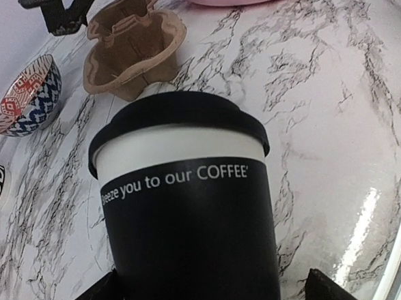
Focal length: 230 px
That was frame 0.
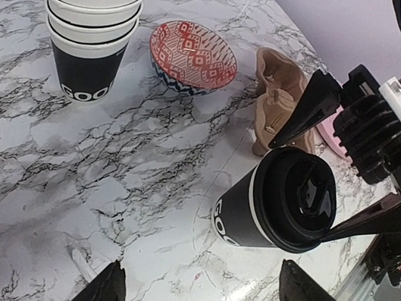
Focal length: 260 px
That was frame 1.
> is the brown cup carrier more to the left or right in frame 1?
Right
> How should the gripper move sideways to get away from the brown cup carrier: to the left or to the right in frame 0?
Right
